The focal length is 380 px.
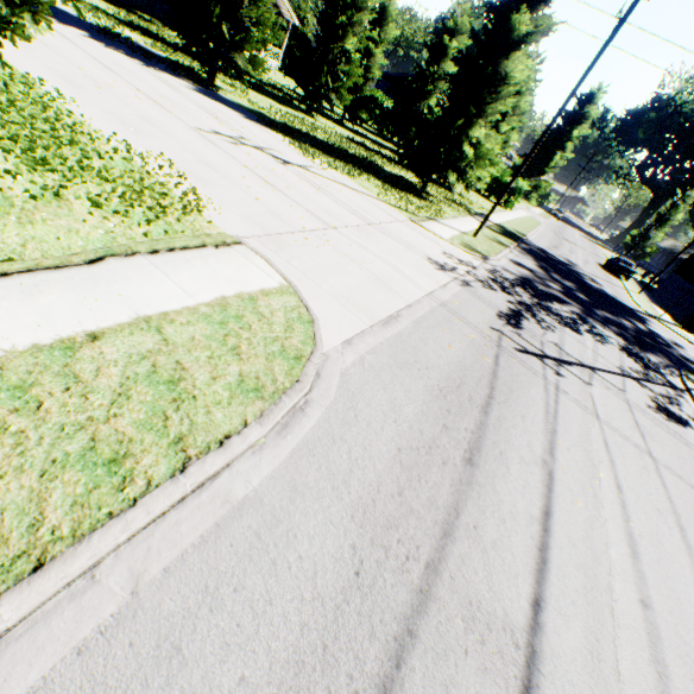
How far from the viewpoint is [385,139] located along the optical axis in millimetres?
38229

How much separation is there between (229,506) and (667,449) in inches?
417

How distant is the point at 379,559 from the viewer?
3.77m

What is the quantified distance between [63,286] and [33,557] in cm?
310

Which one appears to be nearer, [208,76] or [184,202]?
[184,202]

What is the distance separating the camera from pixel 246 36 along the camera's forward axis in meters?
16.2

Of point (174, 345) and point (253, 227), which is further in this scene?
point (253, 227)

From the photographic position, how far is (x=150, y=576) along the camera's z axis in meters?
2.84

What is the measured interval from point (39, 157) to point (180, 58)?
1855 cm

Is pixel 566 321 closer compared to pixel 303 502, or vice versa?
pixel 303 502

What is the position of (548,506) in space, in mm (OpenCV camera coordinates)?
(2904, 2305, 5529)

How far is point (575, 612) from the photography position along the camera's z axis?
433cm

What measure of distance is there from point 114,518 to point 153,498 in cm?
30

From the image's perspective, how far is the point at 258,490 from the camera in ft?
12.3

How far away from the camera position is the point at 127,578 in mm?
2778

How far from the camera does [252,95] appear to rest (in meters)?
21.9

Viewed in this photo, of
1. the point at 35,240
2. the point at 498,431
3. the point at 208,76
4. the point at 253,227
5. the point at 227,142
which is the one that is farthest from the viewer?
the point at 208,76

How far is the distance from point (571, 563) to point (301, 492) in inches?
144

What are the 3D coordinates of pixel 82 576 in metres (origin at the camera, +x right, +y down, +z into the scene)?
(-1.86, 1.61, 2.67)

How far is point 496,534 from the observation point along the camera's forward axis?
15.4ft

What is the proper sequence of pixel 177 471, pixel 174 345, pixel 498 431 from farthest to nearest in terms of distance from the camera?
pixel 498 431, pixel 174 345, pixel 177 471

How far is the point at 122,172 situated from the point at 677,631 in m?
11.3

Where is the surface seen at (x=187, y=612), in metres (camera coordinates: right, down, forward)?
(-1.17, 1.94, 2.78)
